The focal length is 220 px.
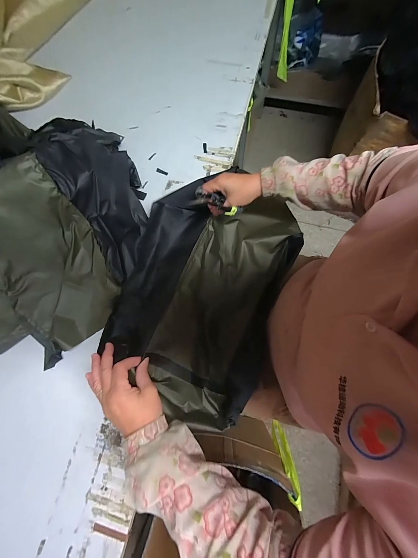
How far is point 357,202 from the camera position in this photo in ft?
1.268

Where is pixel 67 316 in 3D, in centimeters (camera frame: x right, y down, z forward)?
(-30.0, 7.9, 46.3)

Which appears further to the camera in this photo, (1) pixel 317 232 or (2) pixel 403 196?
(1) pixel 317 232

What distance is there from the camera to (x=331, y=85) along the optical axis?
4.652ft

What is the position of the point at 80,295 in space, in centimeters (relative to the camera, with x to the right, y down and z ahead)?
(-28.4, 3.7, 48.3)

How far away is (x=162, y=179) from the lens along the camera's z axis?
0.575 m

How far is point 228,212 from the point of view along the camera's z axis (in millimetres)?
443

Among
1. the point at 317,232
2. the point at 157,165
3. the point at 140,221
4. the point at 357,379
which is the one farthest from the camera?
the point at 317,232

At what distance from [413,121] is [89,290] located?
1193 millimetres

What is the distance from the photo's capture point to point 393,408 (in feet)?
0.619

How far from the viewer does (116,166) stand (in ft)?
1.610

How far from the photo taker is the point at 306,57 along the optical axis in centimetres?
139.0

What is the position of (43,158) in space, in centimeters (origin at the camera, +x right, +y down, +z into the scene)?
(-29.5, -21.6, 39.1)

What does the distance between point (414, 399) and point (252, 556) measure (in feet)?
0.755

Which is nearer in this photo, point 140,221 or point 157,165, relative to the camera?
point 140,221

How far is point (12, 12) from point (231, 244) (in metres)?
1.132

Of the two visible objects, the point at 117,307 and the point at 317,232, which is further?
the point at 317,232

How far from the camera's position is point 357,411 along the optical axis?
0.212 m

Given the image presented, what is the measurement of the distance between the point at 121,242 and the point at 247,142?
1457mm

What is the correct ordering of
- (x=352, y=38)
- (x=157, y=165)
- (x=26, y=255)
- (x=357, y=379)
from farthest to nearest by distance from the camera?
(x=352, y=38) → (x=157, y=165) → (x=26, y=255) → (x=357, y=379)

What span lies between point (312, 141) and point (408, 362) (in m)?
1.811

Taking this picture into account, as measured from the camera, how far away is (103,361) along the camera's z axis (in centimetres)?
33.4

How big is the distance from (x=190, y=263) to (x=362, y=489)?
1.218ft
